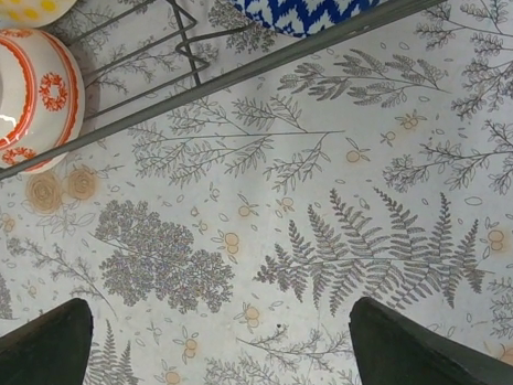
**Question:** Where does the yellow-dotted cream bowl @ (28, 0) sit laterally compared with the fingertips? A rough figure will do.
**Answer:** 14 centimetres to the left

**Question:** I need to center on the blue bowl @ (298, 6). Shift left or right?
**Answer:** right

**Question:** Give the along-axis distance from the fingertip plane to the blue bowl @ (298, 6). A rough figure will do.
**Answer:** 17 centimetres

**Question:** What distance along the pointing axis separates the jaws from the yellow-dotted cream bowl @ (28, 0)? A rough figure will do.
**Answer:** 28 centimetres

